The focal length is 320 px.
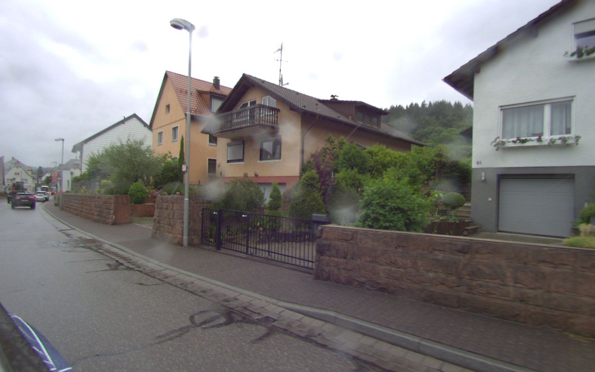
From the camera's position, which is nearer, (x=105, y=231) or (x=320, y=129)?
(x=105, y=231)

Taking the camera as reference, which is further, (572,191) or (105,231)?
(105,231)

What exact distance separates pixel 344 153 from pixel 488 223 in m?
6.38

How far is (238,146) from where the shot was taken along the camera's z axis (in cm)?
2127

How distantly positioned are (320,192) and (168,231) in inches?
196

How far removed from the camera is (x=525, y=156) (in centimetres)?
1134

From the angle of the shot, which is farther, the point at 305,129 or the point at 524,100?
the point at 305,129

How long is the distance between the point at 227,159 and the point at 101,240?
12060 millimetres

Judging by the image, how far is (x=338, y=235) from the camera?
9985 mm

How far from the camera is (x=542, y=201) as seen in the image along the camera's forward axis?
1128 centimetres

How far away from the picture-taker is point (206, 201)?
32.2 ft

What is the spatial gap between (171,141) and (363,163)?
21.4m

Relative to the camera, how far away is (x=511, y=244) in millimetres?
9352

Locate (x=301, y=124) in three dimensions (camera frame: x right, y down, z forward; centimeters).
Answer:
(21, -322, 1725)

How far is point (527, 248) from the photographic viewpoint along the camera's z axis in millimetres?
8941

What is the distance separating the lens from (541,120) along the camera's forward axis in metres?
11.3

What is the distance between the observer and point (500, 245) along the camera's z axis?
30.3 ft

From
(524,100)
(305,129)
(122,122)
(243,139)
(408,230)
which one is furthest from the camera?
(122,122)

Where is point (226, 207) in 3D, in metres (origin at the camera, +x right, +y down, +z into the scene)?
(-2.28, 0.68, 10.22)

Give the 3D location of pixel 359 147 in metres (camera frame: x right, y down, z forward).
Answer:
(2.87, -1.74, 14.81)

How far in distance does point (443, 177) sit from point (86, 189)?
80.8 ft

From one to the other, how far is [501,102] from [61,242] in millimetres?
15896

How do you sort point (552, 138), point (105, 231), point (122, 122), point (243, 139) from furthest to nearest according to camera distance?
point (122, 122), point (243, 139), point (105, 231), point (552, 138)
